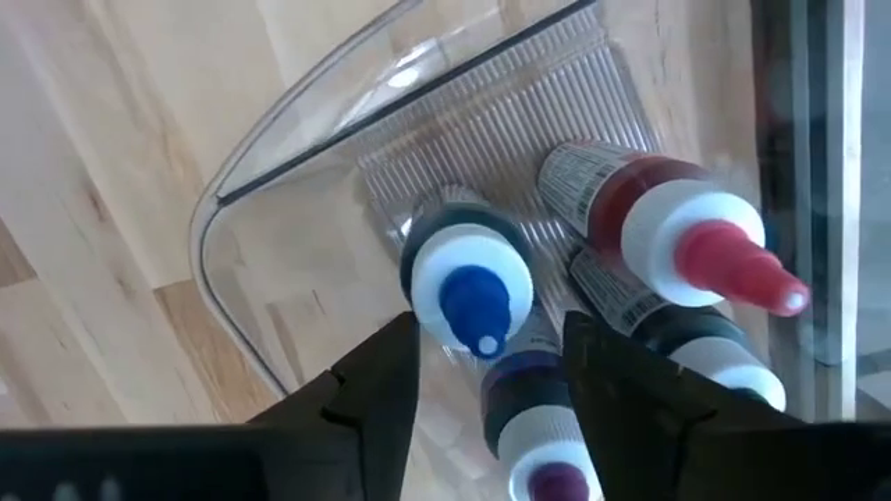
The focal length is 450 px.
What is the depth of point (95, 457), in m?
0.035
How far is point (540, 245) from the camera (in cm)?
20.2
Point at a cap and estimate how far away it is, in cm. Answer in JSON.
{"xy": [726, 265], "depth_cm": 8.6}
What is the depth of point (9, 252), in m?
0.194
